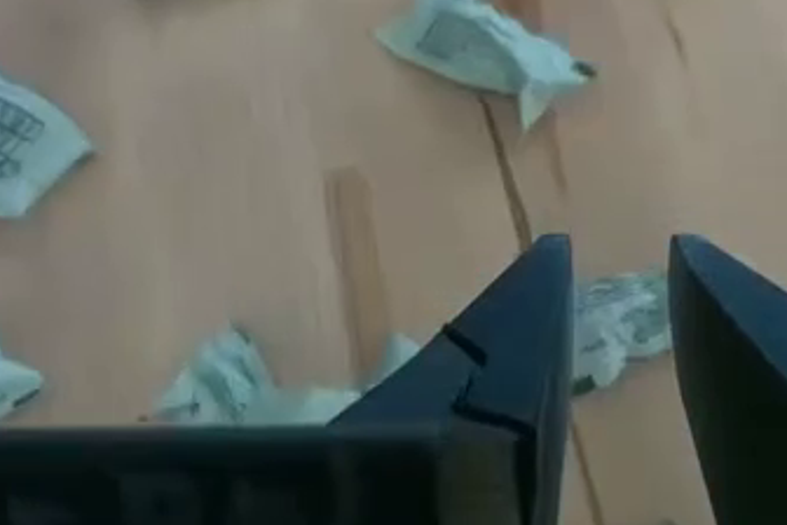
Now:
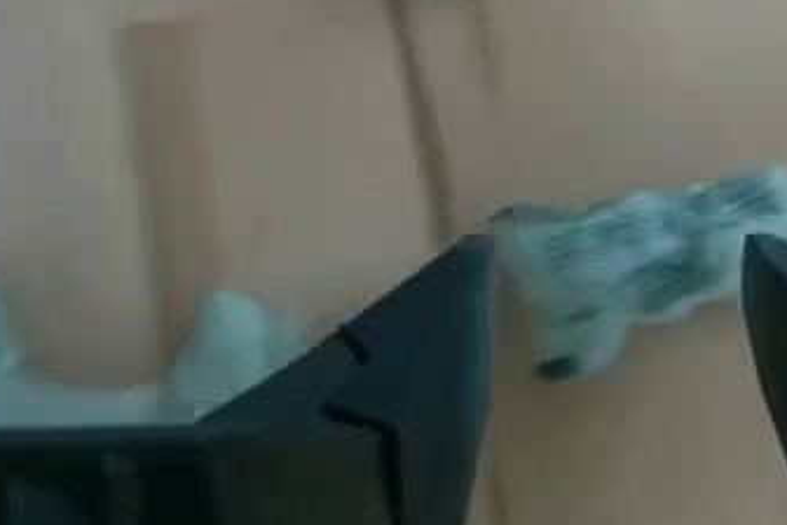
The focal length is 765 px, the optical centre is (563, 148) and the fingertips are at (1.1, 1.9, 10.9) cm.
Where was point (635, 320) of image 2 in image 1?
[629, 350]
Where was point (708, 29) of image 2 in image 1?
[707, 153]
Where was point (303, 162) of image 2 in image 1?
[443, 253]
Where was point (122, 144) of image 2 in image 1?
[328, 243]
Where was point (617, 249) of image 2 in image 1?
[612, 302]
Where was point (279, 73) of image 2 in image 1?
[426, 196]
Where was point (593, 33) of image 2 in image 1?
[630, 160]
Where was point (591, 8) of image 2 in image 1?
[627, 143]
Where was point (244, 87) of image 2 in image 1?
[403, 206]
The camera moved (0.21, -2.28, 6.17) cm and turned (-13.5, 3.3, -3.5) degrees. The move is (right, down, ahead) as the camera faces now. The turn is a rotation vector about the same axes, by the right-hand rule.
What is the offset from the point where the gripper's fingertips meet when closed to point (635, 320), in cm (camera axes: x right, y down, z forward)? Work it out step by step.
Same point in image 1: (629, 350)
Lens distortion: small
Corrected for the turn = (629, 350) rotated by (13.5, -3.3, 3.5) degrees = (577, 167)
Parallax in y = 167 − 320 = -153 px
Pixels from centre = 167 − 148 = 19 px
Depth = (focal length × move down − pixels from centre × move ahead) ÷ parallax = (765 × (-2.28) − 19 × 6.17) ÷ (-153) = (-1744.2 − 117.23) ÷ (-153) = -1861.43 ÷ (-153) = 12.2 cm
Right of the camera = (x − centre x) × depth ÷ focal length = (635 − 563) × 12.2 ÷ 765 = 1.1 cm
Down from the camera = (y − centre y) × depth ÷ focal length = (320 − 148) × 12.2 ÷ 765 = 2.7 cm
Offset = (right, down, depth) − fingertips = (1.1, 2.7, 12.2) − (1.1, 1.9, 10.9) = (0.0, 0.8, 1.3) cm
Between the fingers? maybe
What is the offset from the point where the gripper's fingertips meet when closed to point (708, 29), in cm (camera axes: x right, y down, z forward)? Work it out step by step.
Same point in image 1: (707, 153)
Lens distortion: small
Corrected for the turn = (707, 153) rotated by (13.5, -3.3, 3.5) degrees = (670, -22)
Parallax in y = -22 − 29 = -51 px
Pixels from centre = -22 − 148 = -170 px
Depth = (focal length × move down − pixels from centre × move ahead) ÷ parallax = (765 × (-2.28) − (-170) × 6.17) ÷ (-51) = (-1744.2 − (-1048.9)) ÷ (-51) = -695.3 ÷ (-51) = 13.6 cm
Right of the camera = (x − centre x) × depth ÷ focal length = (708 − 563) × 13.6 ÷ 765 = 2.6 cm
Down from the camera = (y − centre y) × depth ÷ focal length = (29 − 148) × 13.6 ÷ 765 = -2.1 cm
Offset = (right, down, depth) − fingertips = (2.6, -2.1, 13.6) − (1.1, 1.9, 10.9) = (1.5, -4.0, 2.7) cm
Between the fingers? no
